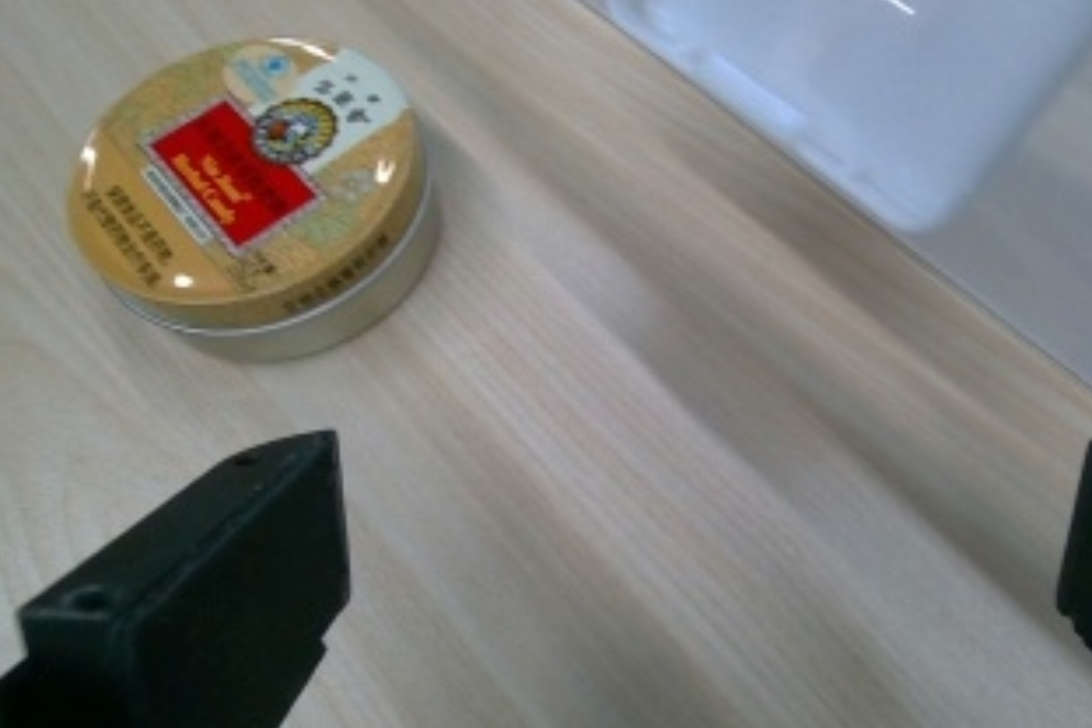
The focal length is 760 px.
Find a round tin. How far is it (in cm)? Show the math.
Pixel: (253, 201)
Opposite edges: (76, 237), (426, 167)
Apparent size = √((426 − 76)² + (237 − 167)²) = 357 px
Actual size ≈ 6.8 cm
Depth = focal length × actual size / apparent size = 760 × 6.8 / 357 = 14.5 cm
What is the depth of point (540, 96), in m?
0.190
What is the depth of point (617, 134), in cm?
18.4
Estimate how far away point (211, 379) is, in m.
0.158
